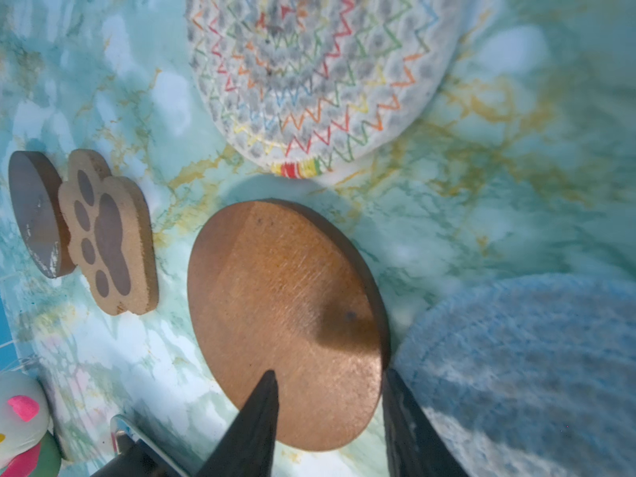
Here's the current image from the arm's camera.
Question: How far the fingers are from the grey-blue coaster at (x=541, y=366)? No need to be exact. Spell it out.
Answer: sixty-seven millimetres

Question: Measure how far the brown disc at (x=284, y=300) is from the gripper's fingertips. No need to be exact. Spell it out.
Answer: thirty-two millimetres

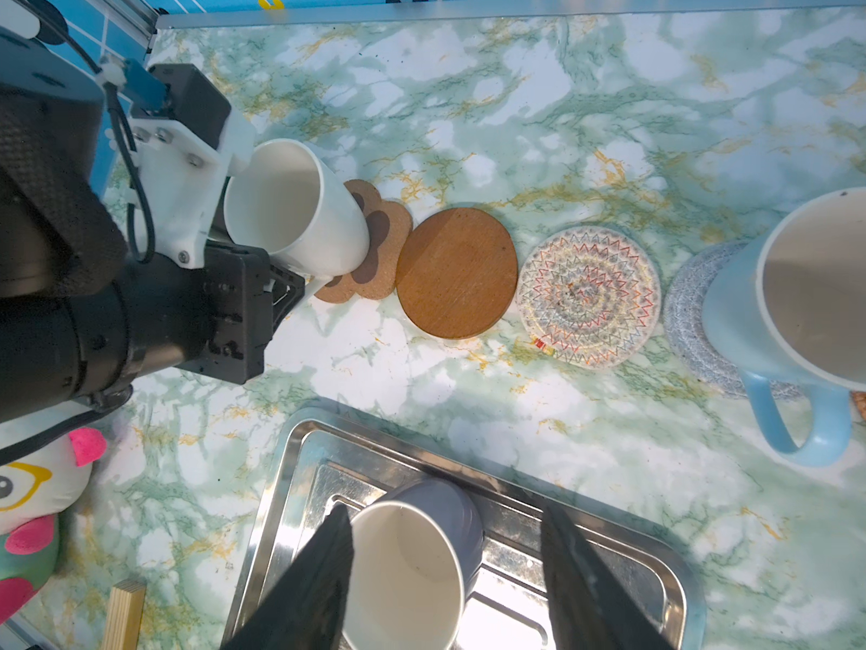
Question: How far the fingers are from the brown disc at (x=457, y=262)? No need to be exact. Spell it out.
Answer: two hundred forty-three millimetres

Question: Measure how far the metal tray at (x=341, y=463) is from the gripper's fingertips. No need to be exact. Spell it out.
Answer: two hundred fifty-seven millimetres

